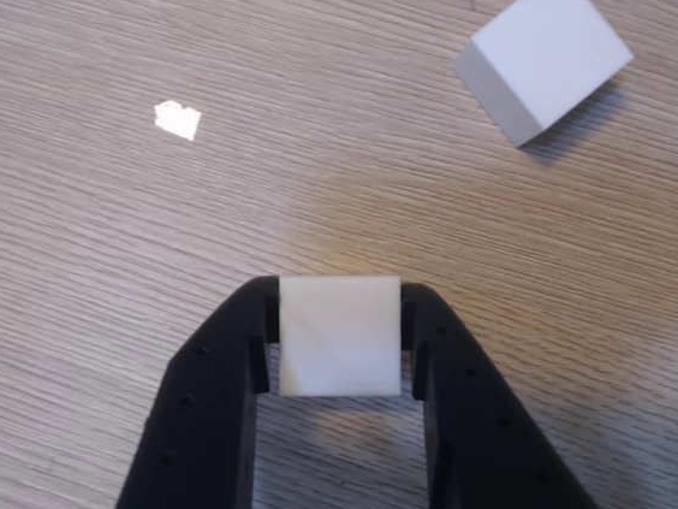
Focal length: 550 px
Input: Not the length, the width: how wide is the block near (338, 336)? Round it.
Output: 3cm
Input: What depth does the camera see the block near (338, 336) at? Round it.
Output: 12cm
